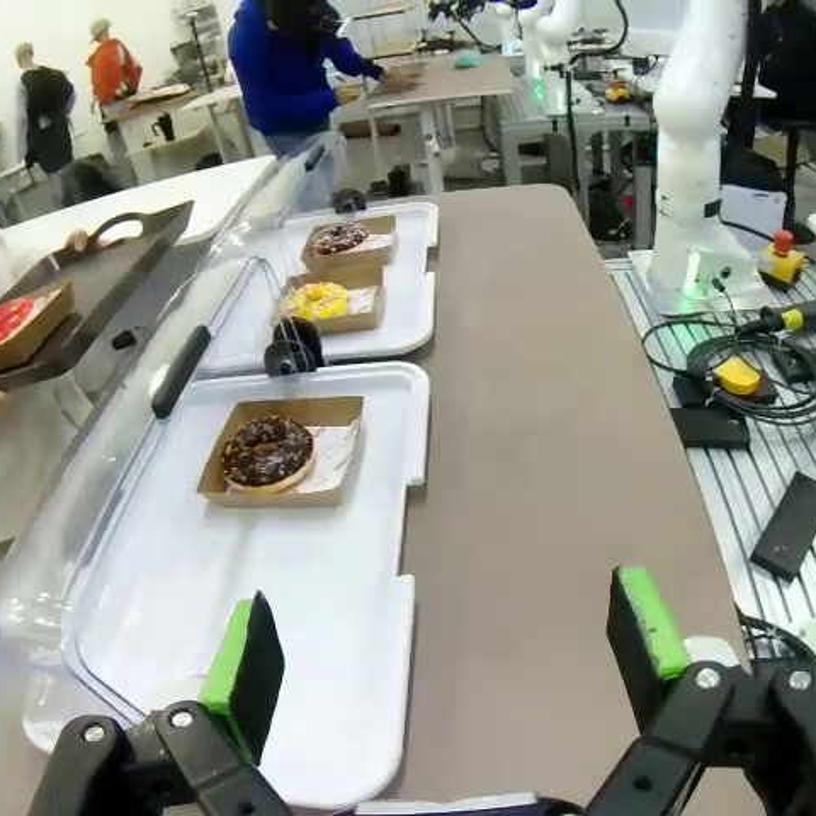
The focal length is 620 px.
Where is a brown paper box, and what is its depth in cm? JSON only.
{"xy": [325, 412], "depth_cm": 62.8}
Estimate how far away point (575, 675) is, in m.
0.391
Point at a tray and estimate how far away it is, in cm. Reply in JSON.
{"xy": [177, 556], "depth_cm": 53.2}
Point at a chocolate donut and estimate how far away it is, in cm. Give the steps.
Position in the image: (269, 451)
Opposite edges: (223, 453), (311, 453)
Size in pixels = 311 − 223 = 88 px
Real size ≈ 8.5 cm
Depth = focal length × real size ÷ size in pixels = 620 × 8.5 ÷ 88 = 59.9 cm
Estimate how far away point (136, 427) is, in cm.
37.0
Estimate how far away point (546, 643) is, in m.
0.416
